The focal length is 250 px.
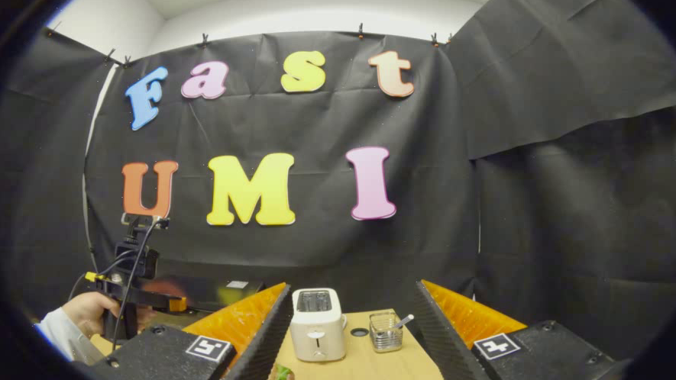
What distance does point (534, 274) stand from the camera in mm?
520

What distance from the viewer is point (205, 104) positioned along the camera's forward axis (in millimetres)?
913

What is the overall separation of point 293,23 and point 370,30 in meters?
0.430

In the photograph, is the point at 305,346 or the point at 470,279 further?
the point at 470,279

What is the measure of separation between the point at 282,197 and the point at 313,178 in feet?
0.466

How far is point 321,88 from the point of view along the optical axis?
964 millimetres

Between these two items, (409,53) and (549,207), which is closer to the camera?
(549,207)

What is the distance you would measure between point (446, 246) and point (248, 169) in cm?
84.3

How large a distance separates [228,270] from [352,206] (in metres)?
0.555

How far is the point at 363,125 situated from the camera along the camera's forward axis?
0.942 meters

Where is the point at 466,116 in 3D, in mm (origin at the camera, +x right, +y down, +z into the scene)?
(550, -361, 905)

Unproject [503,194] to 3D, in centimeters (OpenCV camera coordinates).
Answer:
(57.1, 1.6, 70.5)

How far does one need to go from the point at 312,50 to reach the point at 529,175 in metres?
1.084

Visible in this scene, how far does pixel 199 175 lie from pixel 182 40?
94.3 centimetres

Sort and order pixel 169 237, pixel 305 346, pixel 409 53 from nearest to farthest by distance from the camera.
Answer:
pixel 305 346 → pixel 169 237 → pixel 409 53

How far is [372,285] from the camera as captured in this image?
85.1 cm

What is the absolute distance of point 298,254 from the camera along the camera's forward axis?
857 millimetres

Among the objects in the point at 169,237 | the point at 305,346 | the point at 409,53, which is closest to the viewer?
the point at 305,346

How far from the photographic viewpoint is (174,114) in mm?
871

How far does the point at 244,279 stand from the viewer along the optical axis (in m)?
0.826

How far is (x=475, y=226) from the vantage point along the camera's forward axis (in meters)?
0.863

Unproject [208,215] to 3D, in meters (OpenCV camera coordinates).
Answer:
(-0.511, 0.113, 0.862)

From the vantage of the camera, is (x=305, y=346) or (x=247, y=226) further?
(x=247, y=226)
